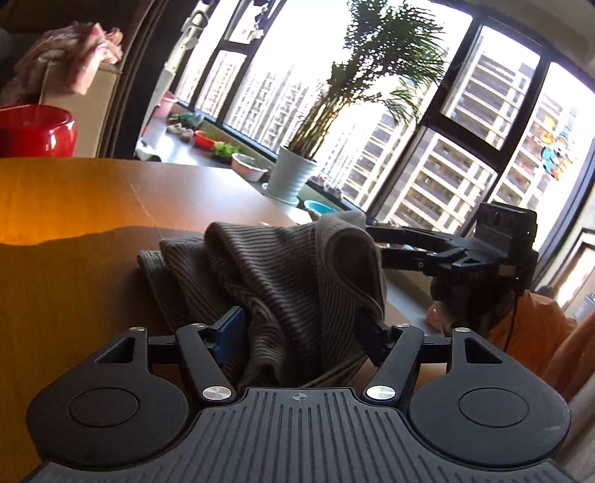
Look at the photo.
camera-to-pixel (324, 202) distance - 7 ft
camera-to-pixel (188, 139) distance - 8 ft
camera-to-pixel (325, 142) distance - 7 ft
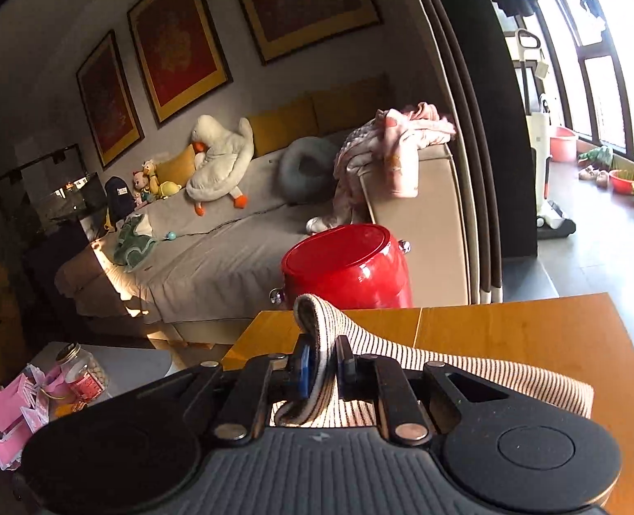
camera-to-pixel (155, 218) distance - 6 ft
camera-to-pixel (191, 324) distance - 4 ft
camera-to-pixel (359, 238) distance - 2 ft
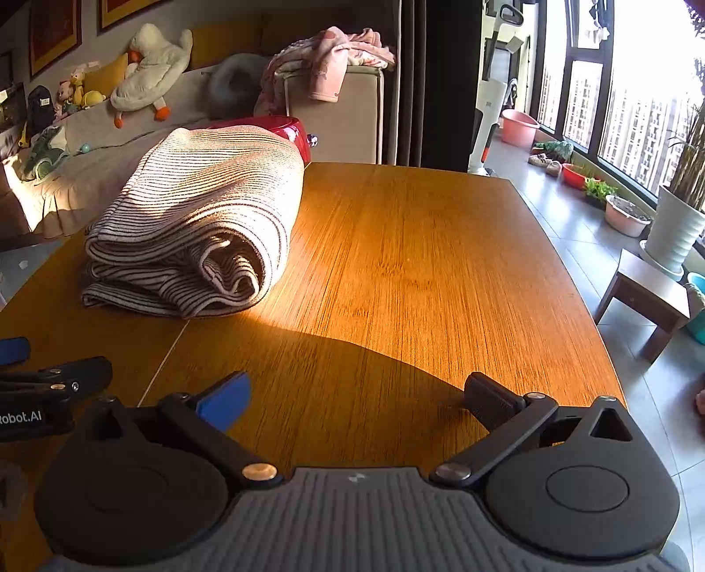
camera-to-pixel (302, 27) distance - 4 ft
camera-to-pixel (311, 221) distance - 1 ft
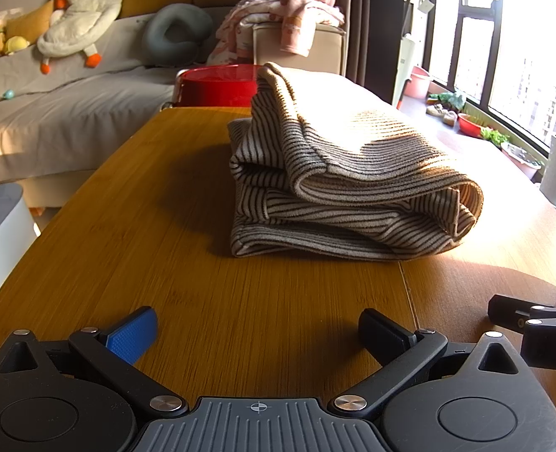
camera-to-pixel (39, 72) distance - 4 ft
